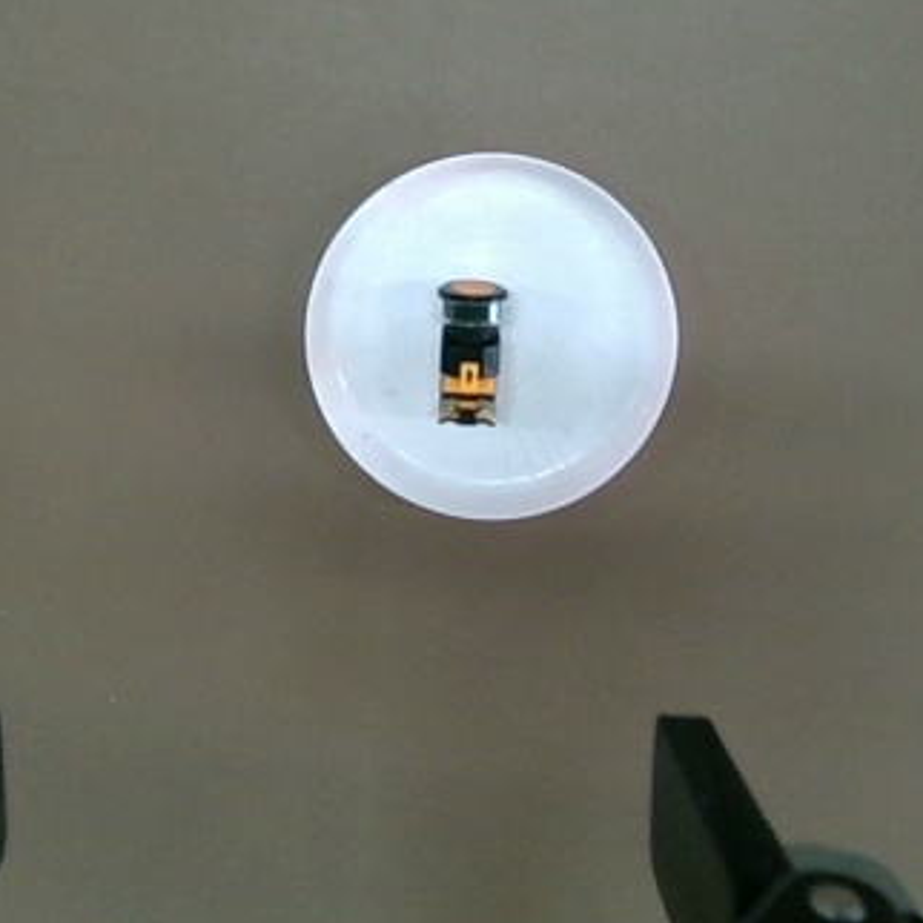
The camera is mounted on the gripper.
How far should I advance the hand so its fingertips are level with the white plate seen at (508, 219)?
approximately 396 millimeters
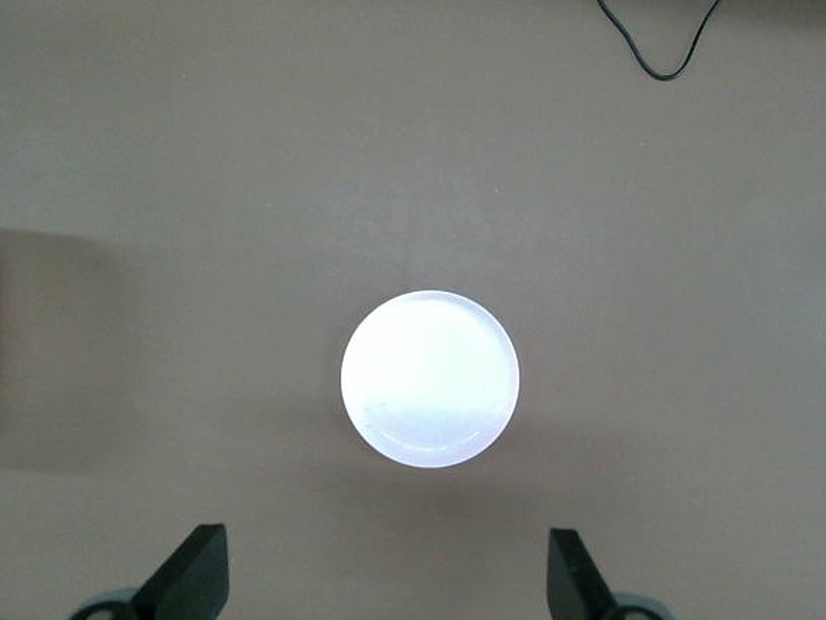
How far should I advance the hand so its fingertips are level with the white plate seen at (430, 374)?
approximately 414 millimeters
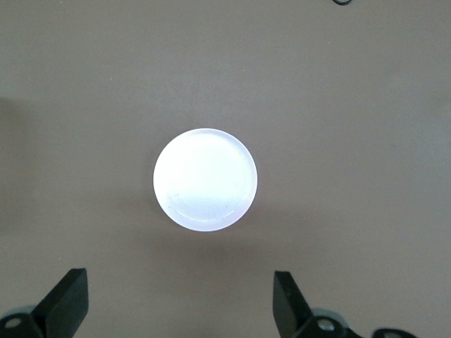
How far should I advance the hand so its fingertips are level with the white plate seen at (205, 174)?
approximately 412 millimeters
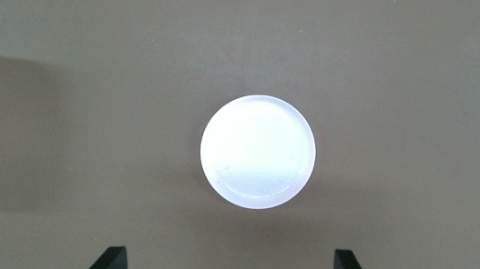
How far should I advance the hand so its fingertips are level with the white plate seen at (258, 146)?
approximately 413 millimeters
